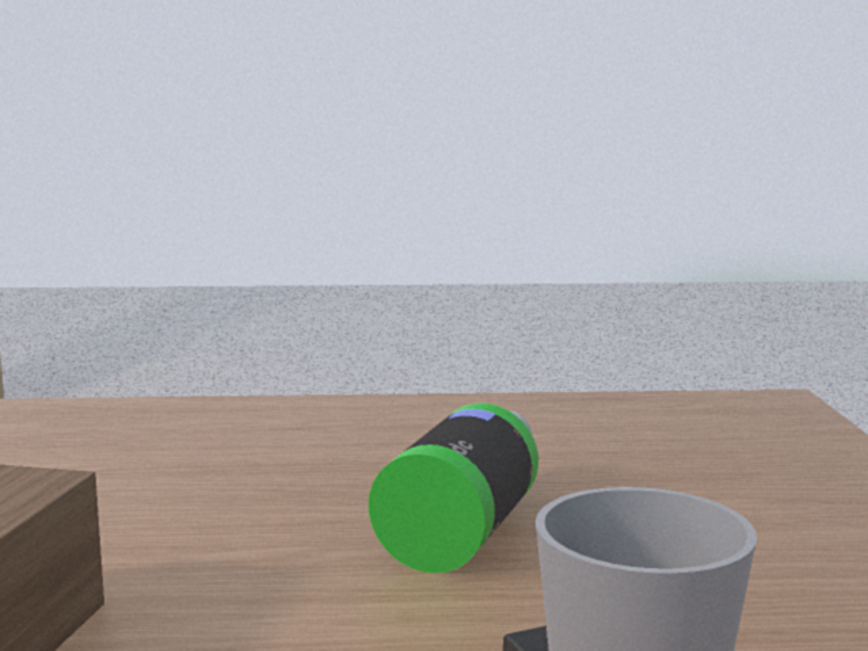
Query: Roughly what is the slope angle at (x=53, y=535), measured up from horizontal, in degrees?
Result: 90
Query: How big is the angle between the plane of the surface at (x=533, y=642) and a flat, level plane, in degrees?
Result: 0
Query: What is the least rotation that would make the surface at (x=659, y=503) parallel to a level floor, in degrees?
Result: 83
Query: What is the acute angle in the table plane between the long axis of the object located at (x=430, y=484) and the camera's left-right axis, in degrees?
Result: 69
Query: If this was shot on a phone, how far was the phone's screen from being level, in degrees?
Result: 77
